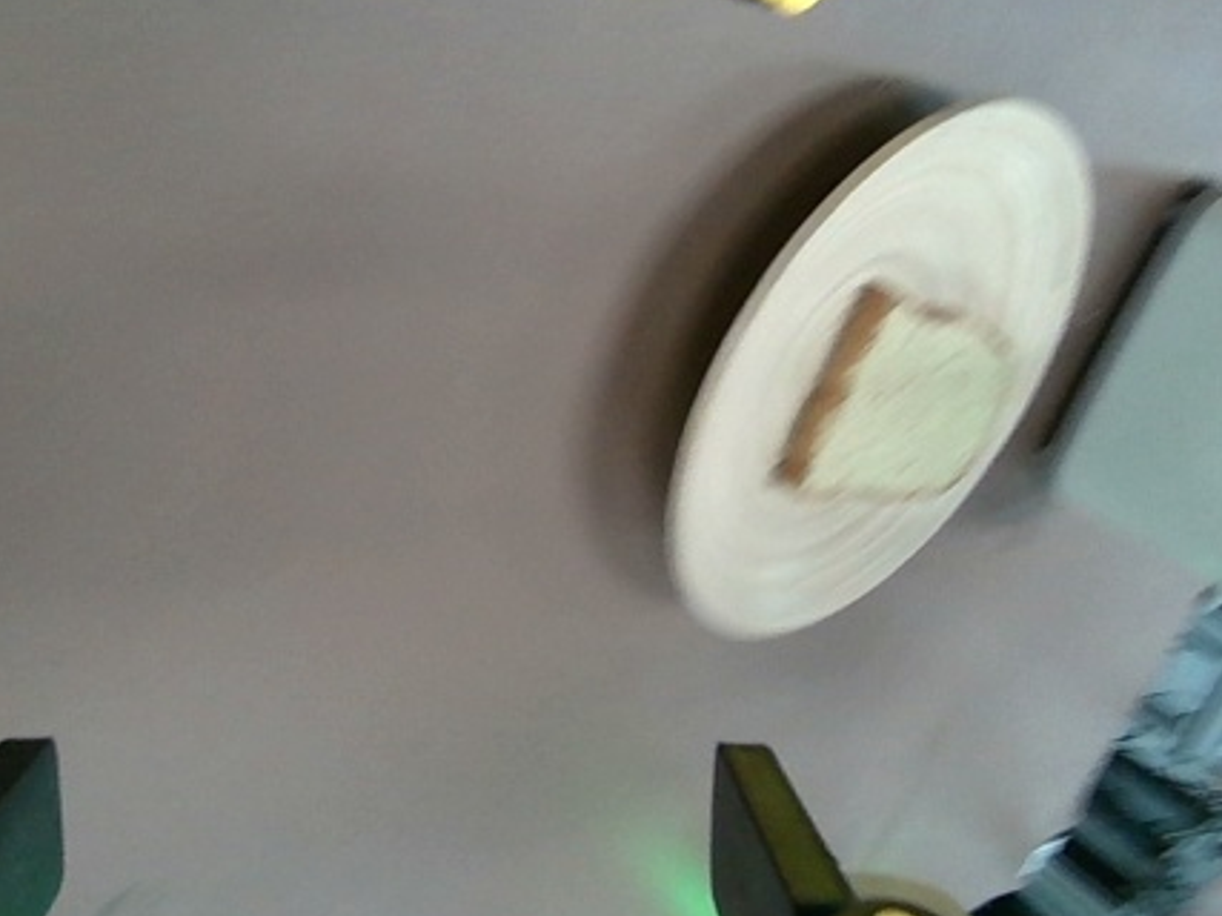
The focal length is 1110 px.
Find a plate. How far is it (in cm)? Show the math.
Position in the image: (971, 216)
Edge pixels: (708, 623), (1049, 110)
Size in the image = √((1049 − 708)² + (623 − 110)²) = 616 px
True size ≈ 30.3 cm
Distance from the camera = focal length × true size / size in the image = 1110 × 30.3 / 616 = 54.6 cm
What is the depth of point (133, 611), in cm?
40.6
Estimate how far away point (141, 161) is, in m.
0.331
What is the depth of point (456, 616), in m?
0.517
